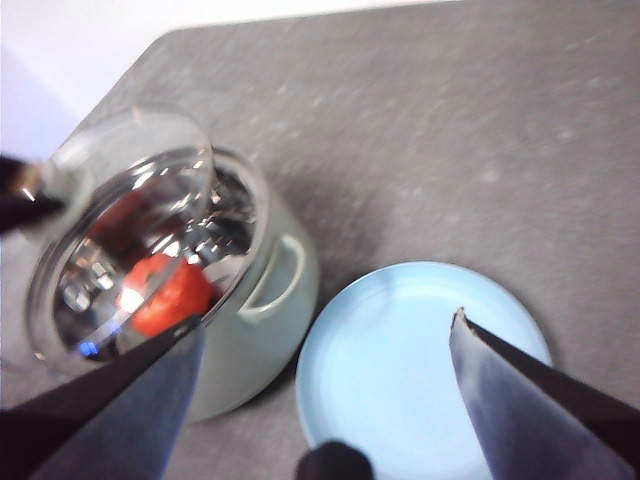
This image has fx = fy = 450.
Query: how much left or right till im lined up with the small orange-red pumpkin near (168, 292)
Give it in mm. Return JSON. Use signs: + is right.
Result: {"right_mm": -136}
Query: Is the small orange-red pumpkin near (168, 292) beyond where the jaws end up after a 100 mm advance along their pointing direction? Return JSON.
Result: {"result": true}
